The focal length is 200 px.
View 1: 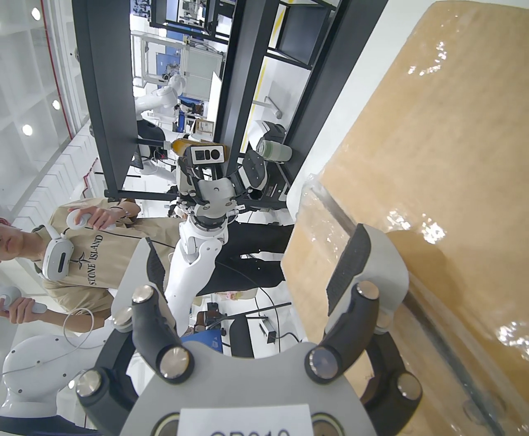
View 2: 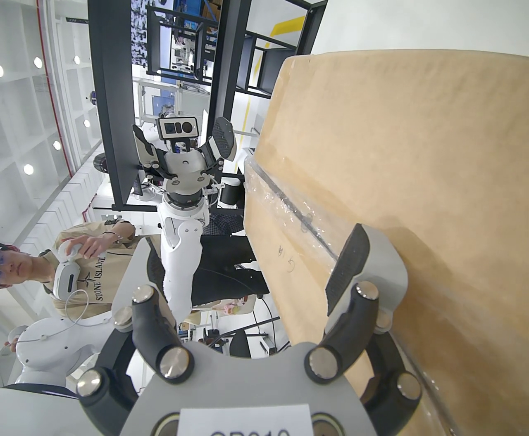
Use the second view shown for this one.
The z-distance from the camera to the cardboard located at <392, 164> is 0.110 meters.
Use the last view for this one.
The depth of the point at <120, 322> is 0.072 meters.
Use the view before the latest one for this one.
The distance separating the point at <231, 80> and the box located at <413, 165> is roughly 0.698 meters.
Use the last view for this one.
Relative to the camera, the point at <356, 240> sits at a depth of 0.091 meters.
